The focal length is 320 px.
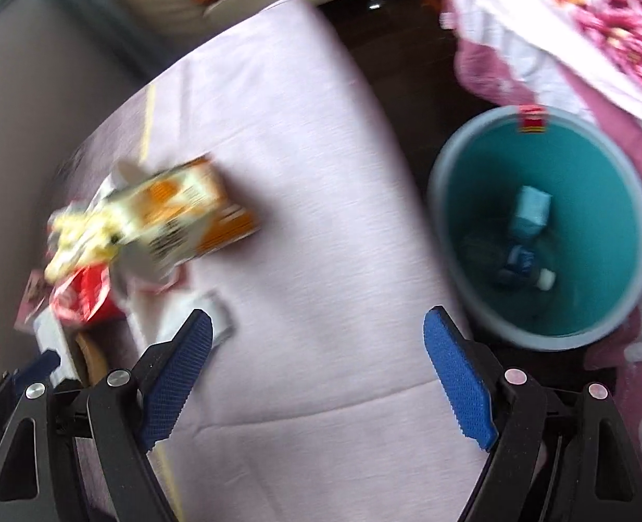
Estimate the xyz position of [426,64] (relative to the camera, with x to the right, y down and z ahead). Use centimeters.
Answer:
(34.7, -62.5, 85.5)

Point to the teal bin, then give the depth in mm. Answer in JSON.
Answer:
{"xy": [449, 185], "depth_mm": 270}

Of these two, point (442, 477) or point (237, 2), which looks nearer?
point (442, 477)

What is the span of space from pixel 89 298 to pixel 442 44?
1.152 m

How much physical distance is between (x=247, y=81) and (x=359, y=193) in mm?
203

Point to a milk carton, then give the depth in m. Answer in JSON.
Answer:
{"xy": [532, 209], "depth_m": 0.343}

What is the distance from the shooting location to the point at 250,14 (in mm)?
827

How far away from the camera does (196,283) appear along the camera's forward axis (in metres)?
0.261

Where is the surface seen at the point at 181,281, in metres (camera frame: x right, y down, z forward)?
(-0.124, 0.020, 0.268)

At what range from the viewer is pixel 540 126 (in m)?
0.257

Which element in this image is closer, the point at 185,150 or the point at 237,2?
the point at 185,150

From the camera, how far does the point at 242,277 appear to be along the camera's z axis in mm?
245

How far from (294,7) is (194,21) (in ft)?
2.497

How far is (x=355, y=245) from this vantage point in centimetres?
22.1

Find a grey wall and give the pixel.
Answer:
(1, 112)

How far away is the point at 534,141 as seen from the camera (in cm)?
27.9

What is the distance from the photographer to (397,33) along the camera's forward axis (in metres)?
0.922

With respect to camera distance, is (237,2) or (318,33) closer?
(318,33)

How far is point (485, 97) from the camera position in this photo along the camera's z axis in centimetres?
53.3

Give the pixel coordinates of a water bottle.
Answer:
[522, 266]

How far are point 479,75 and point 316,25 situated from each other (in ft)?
1.242
